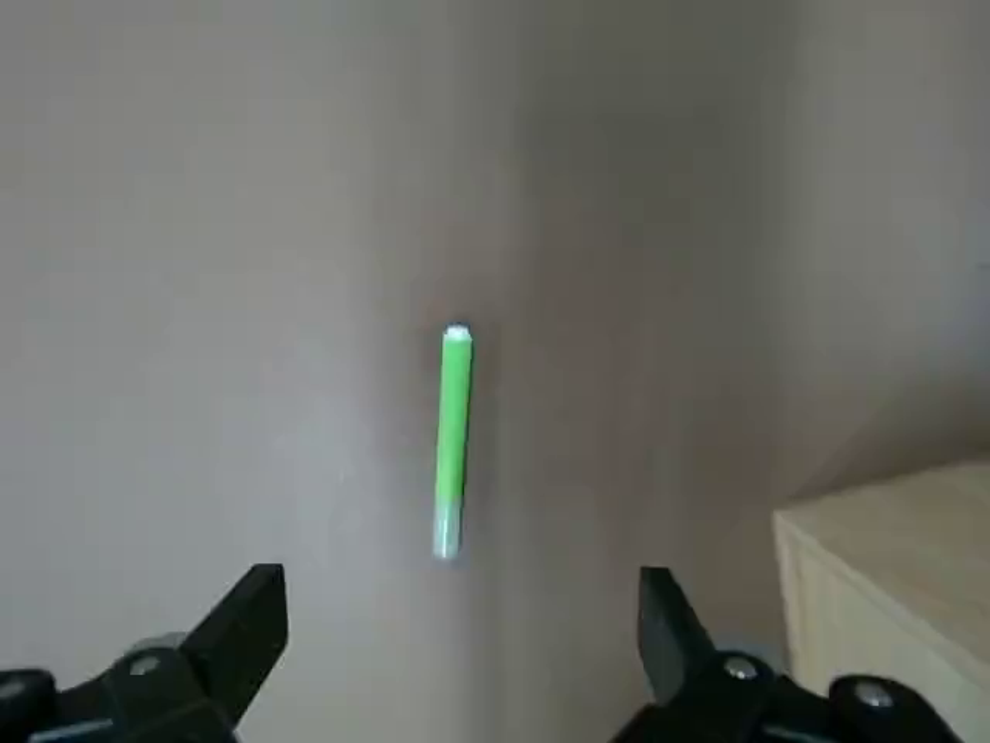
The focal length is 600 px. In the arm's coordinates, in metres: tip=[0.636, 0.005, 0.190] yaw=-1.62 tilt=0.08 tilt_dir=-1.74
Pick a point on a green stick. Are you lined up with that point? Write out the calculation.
Green stick: at (452, 440)
Spot straight below the gripper: (463, 425)
Offset right in the picture ≈ -0.006 m
Offset up in the picture ≈ -0.008 m
Picture right, in the arm's axes = (cos(yaw), sin(yaw)) = (cos(-1.62), sin(-1.62)) = (-0.049, -0.999)
Picture up, in the arm's axes = (-sin(yaw), cos(yaw)) = (0.999, -0.049)
Move = offset right * picture right + offset up * picture up = -0.006 * (-0.049, -0.999) + (-0.008) * (0.999, -0.049) = (-0.008, 0.006) m
Target = tip + move = (0.636, 0.005) + (-0.008, 0.006) = (0.628, 0.011) m
Length of the move = sqrt((-0.008)^2 + 0.006^2) = 0.010 m
Lined up (within 0.02 m)? 0.010 < 0.02, so yes
